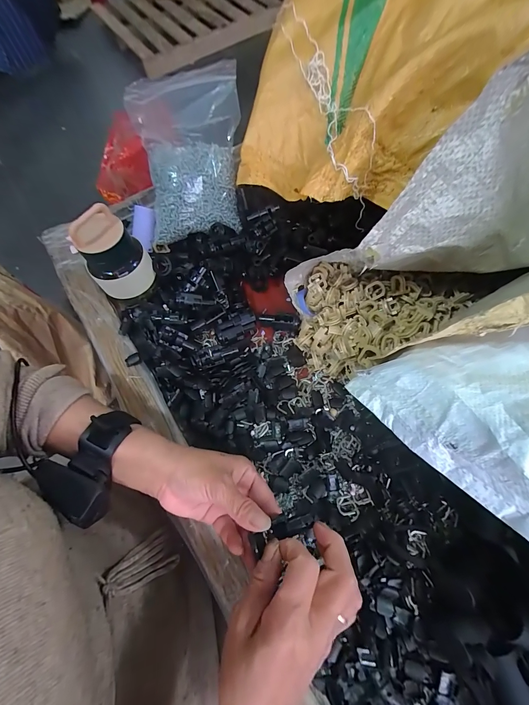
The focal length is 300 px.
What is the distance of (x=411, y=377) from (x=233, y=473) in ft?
0.61

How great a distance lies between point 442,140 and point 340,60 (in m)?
0.23

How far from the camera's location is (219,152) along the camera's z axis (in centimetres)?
40.9

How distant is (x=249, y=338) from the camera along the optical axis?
1.333 ft

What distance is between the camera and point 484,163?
23.2 cm

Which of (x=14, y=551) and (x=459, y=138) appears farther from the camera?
(x=459, y=138)

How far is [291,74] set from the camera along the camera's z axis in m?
0.37

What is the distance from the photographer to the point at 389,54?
0.33 meters

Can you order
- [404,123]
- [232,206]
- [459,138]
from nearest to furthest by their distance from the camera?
[459,138], [404,123], [232,206]

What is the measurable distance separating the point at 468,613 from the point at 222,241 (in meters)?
0.47

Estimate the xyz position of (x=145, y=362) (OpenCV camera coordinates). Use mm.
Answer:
(-151, 12, 377)

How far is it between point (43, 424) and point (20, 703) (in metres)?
0.18

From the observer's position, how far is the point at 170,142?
41.2cm

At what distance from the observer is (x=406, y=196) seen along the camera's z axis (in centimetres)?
24.6

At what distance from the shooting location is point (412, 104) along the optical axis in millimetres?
307

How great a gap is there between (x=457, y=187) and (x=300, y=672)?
14.28 inches

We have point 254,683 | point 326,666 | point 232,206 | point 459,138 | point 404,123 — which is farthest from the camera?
point 232,206

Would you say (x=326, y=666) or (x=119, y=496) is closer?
(x=326, y=666)

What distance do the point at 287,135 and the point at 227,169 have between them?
0.09 m

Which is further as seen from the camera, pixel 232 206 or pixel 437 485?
pixel 232 206

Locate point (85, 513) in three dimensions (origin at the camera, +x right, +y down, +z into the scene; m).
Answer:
(-0.145, 0.131, 0.241)

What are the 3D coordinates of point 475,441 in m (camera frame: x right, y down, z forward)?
(0.163, 0.069, 0.228)

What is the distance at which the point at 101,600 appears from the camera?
0.886 ft
